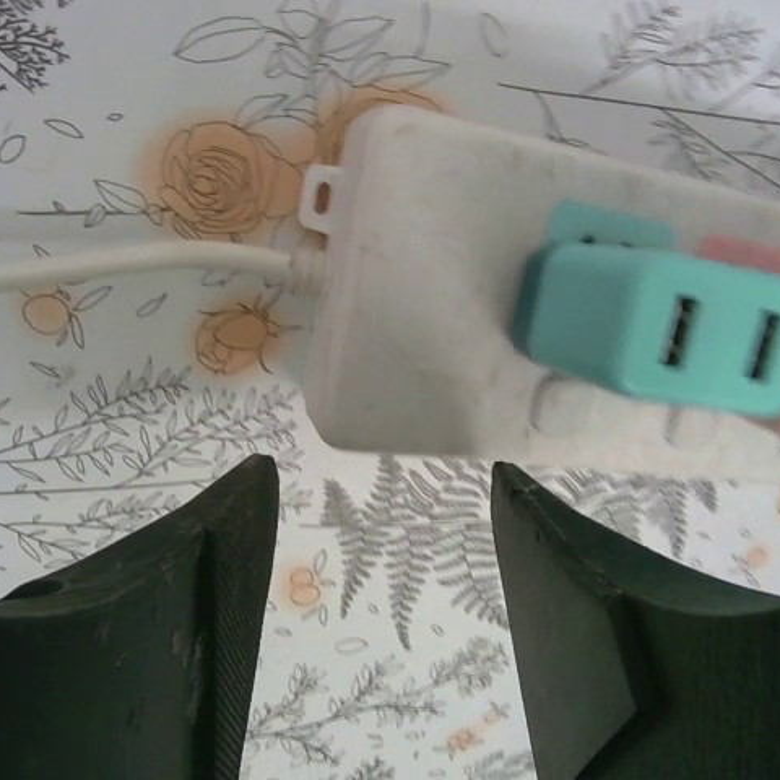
Query: From the blue USB block @ <678, 329>, is the gripper toward the left or right edge of the image?
Result: left
Query: The blue USB block @ <678, 329> stays where it is. Does the white power strip need to move up or down in the image to get there?
Result: down
Query: Looking at this image, would you say the gripper sits to the right of the white power strip? Yes or no?
Result: no
